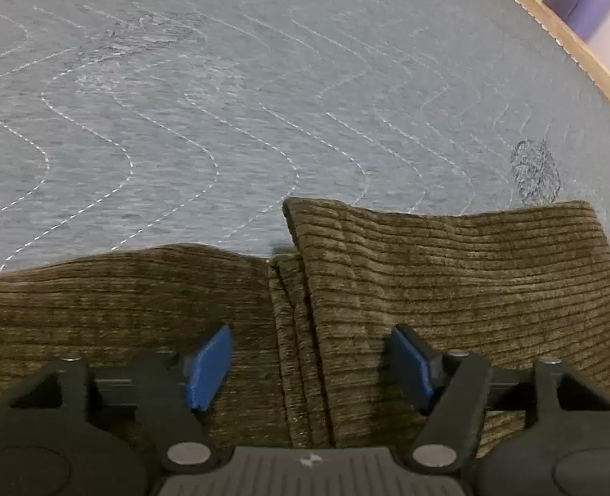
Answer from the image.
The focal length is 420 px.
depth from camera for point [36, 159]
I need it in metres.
I'd say 0.205 m.
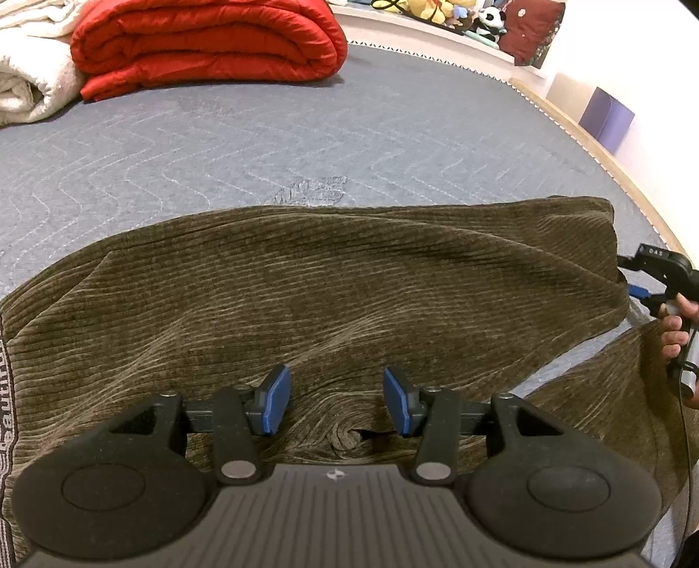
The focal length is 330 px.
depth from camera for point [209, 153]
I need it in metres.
I'd say 0.387 m.
